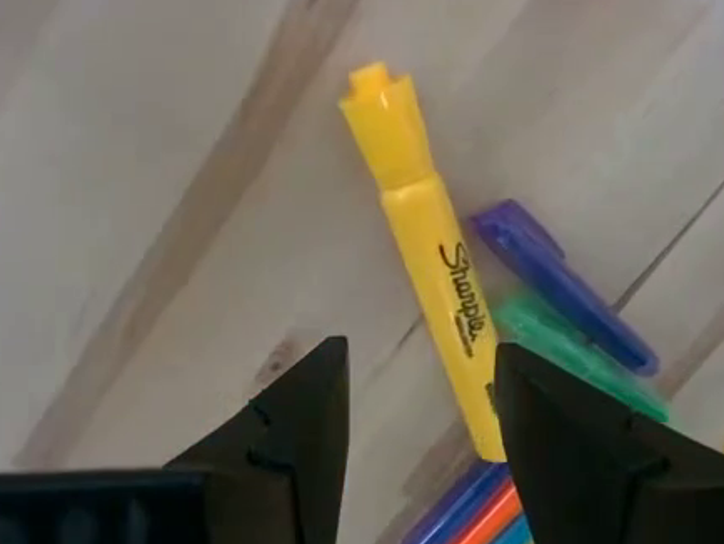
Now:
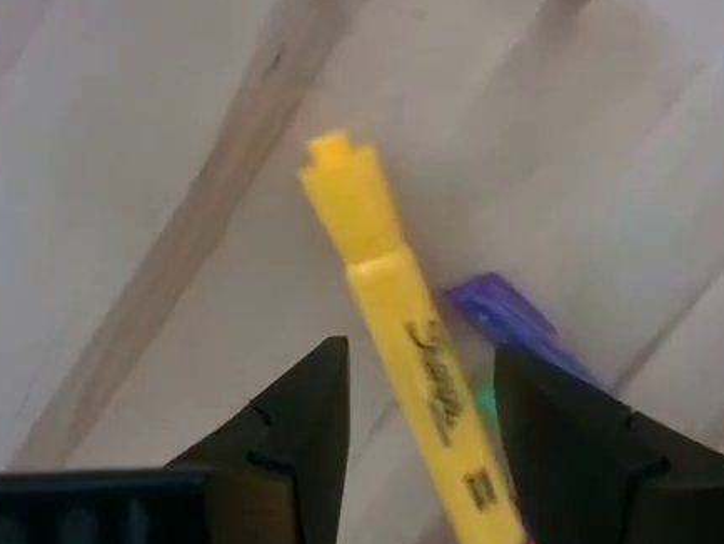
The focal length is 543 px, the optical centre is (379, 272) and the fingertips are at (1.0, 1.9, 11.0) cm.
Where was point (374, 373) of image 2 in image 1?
[404, 291]
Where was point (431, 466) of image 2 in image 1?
[452, 375]
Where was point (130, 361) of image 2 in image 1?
[175, 287]
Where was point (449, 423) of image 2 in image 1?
[472, 335]
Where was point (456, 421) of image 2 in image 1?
[477, 334]
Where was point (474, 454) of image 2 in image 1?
[490, 367]
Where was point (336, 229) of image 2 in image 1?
[372, 158]
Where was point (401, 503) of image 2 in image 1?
[421, 412]
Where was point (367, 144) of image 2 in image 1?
[404, 74]
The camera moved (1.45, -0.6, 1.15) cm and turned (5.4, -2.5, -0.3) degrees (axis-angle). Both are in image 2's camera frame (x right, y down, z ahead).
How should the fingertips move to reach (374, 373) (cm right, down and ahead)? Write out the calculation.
Same point in image 1: (404, 291)
Lens distortion: small
Corrected for the turn = (404, 291) rotated by (-5.4, 2.5, 0.3) degrees = (428, 343)
Parallax in x = 428 - 374 = 54 px
Pixels from centre = 428 - 379 = 49 px
Depth = (focal length * move right - pixels from centre * move ahead) / parallax = (543 * 1.45 - 49 * 1.15) / 54 = (787.35 - 56.35) / 54 = 731 / 54 = 13.5 cm
Right of the camera = (x - centre x) * depth / focal length = (374 - 379) * 13.5 / 543 = -0.1 cm
Down from the camera = (y - centre y) * depth / focal length = (373 - 272) * 13.5 / 543 = 2.5 cm
From the fingertips = (right, down, depth) - fingertips = (-0.1, 2.5, 13.5) - (1.0, 1.9, 11.0) = (-1.1, 0.6, 2.5) cm
Is that point where the fingertips would close? no
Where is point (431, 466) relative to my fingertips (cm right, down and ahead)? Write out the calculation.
Same point in image 1: (452, 375)
Lens distortion: small
Corrected for the turn = (452, 375) rotated by (-5.4, 2.5, 0.3) degrees = (478, 431)
Parallax in x = 478 - 431 = 47 px
Pixels from centre = 478 - 379 = 99 px
Depth = (focal length * move right - pixels from centre * move ahead) / parallax = (543 * 1.45 - 99 * 1.15) / 47 = (787.35 - 113.85) / 47 = 673.5 / 47 = 14.3 cm
Right of the camera = (x - centre x) * depth / focal length = (431 - 379) * 14.3 / 543 = 1.4 cm
Down from the camera = (y - centre y) * depth / focal length = (466 - 272) * 14.3 / 543 = 5.1 cm
From the fingertips = (right, down, depth) - fingertips = (1.4, 5.1, 14.3) - (1.0, 1.9, 11.0) = (0.4, 3.2, 3.3) cm
Is that point where the fingertips would close? no
